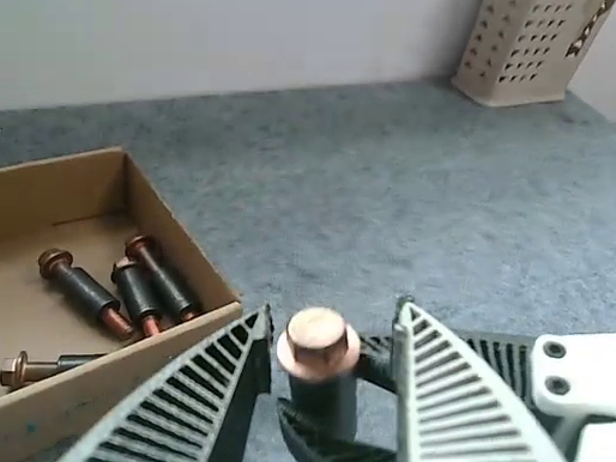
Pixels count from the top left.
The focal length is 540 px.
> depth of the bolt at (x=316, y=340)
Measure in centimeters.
The camera sees the bolt at (x=316, y=340) at a depth of 13.3 centimeters.
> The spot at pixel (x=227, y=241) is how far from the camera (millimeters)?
The distance from the camera to the spot at pixel (x=227, y=241) is 377 millimeters.
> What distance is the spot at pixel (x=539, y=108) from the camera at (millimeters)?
Seen from the camera, the spot at pixel (x=539, y=108) lies at a depth of 657 millimeters.
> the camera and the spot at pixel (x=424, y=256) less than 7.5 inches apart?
no
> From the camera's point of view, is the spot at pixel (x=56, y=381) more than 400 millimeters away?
no
